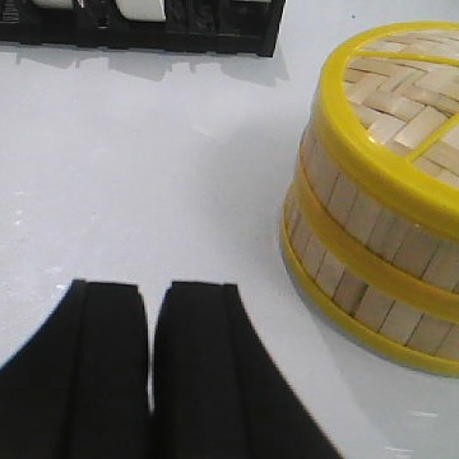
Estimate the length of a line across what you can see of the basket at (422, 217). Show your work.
Physical size ≈ 24.6 cm
Edges: (420, 22), (420, 367)
Size in the image = 367 − 22 = 345 px
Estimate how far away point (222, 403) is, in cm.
8.2
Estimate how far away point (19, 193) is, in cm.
51.6
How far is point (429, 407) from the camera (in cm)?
40.1
